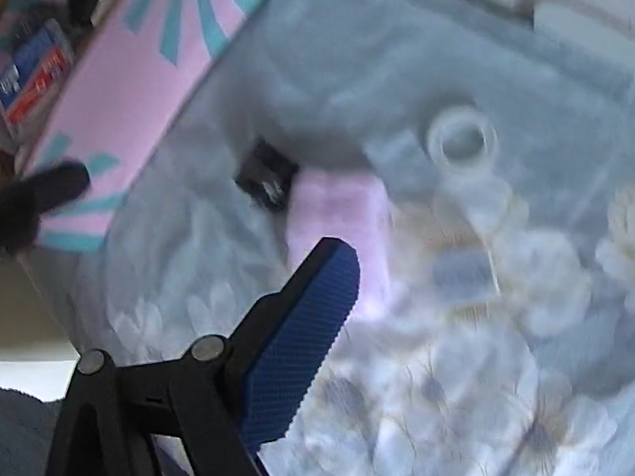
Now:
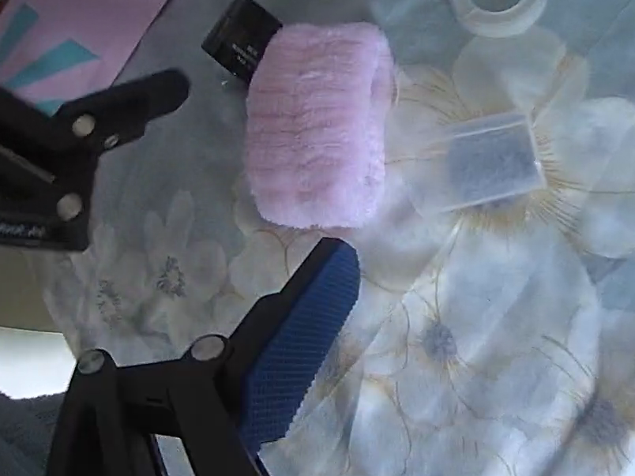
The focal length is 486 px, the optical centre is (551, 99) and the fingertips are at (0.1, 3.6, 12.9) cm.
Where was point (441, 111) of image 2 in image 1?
[425, 236]
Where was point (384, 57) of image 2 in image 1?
[384, 200]
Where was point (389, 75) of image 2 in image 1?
[388, 212]
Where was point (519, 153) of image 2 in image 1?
[481, 269]
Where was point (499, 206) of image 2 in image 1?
[469, 305]
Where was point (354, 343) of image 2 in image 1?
[374, 394]
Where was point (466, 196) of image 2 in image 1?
[446, 296]
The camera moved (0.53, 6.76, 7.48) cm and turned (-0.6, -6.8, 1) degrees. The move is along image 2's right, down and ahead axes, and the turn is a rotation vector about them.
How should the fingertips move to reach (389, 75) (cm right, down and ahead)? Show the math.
Same point in image 1: (388, 212)
Lens distortion: too large to triangulate
Depth ≈ 17.9 cm
Right of the camera ≈ -6.2 cm
Down from the camera ≈ -0.9 cm
From the fingertips = (right, down, depth) - fingertips = (-6.2, -0.9, 17.9) - (0.1, 3.6, 12.9) = (-6.3, -4.5, 5.0) cm
Between the fingers? no
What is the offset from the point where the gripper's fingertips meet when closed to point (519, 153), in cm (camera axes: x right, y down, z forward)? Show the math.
Same point in image 1: (481, 269)
Lens distortion: too large to triangulate
Depth ≈ 17.2 cm
Right of the camera = (x - centre x) · depth / focal length = (519 - 551) · 17.2 / 486 = -1.1 cm
Down from the camera = (y - centre y) · depth / focal length = (153 - 99) · 17.2 / 486 = 1.9 cm
From the fingertips = (right, down, depth) - fingertips = (-1.1, 1.9, 17.2) - (0.1, 3.6, 12.9) = (-1.2, -1.7, 4.3) cm
Between the fingers? no
